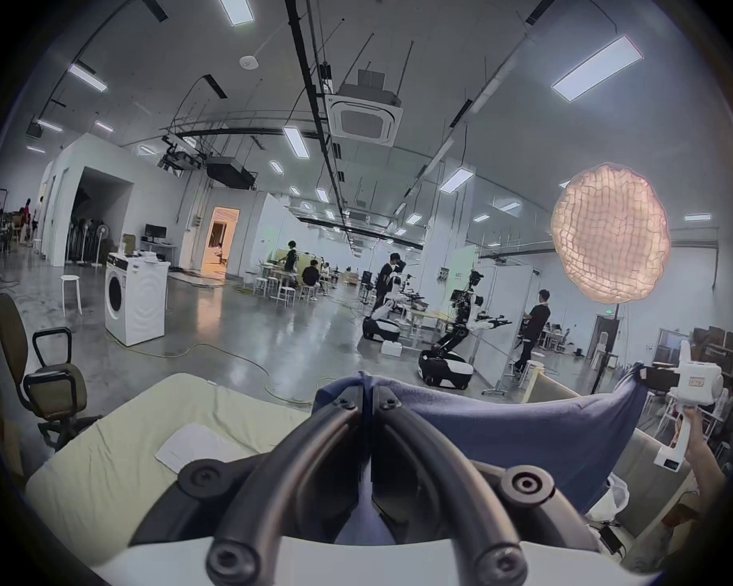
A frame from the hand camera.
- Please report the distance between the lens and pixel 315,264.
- roughly 632.2 centimeters
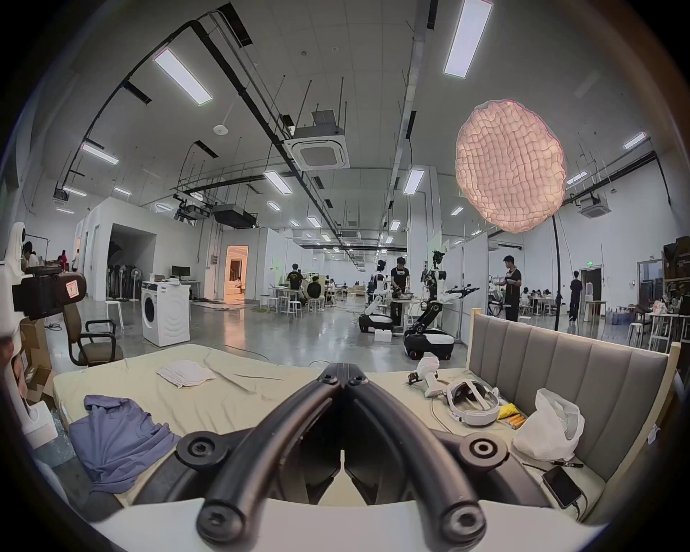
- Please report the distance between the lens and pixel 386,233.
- roughly 793.2 centimeters
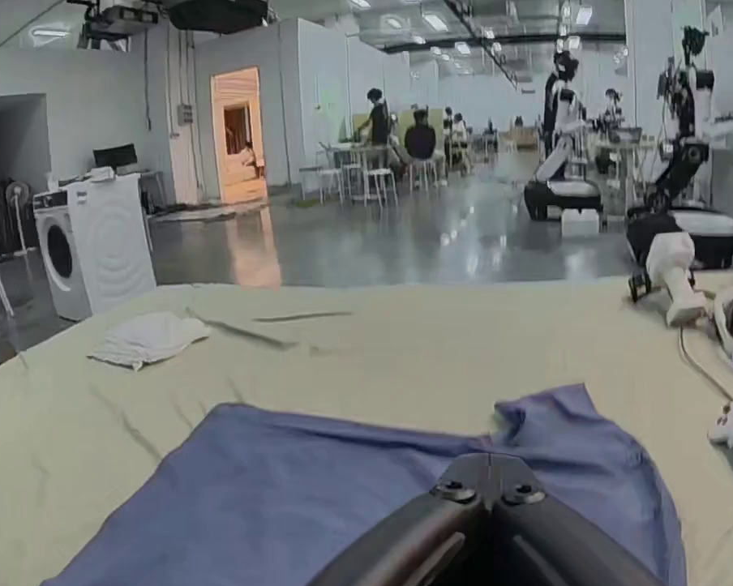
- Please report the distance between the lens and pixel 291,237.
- roughly 466.8 centimeters
